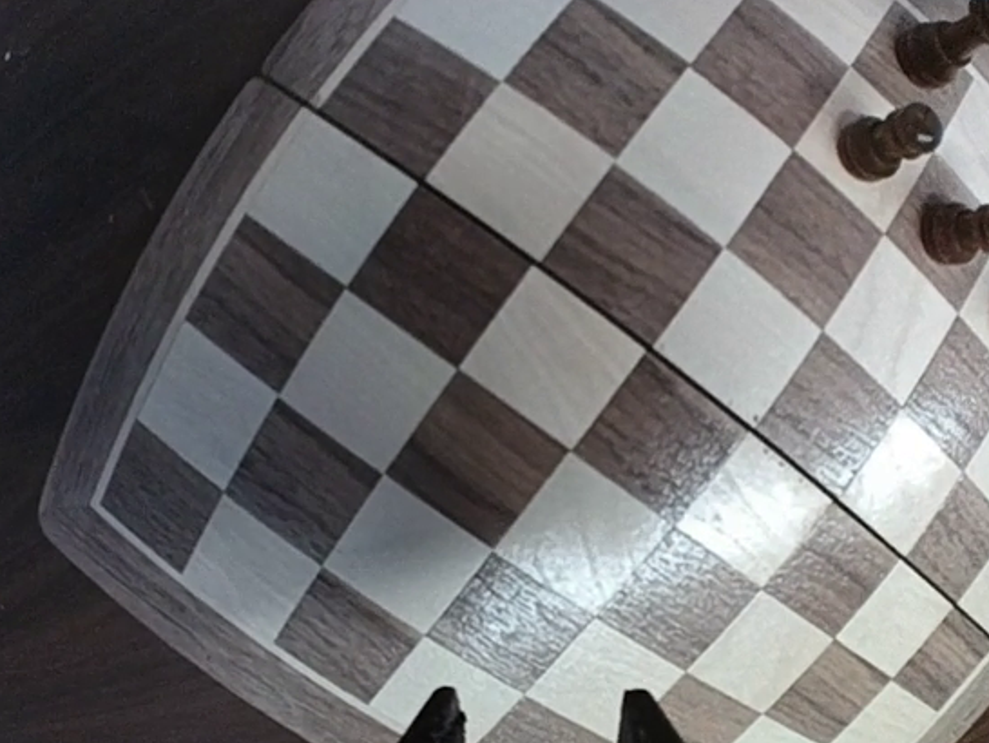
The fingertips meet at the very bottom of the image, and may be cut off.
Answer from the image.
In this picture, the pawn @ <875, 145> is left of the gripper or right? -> right
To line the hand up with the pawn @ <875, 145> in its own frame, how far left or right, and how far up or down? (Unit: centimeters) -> 7.4 right; 9.2 up
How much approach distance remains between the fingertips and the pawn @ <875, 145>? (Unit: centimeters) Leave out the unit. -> 6.6
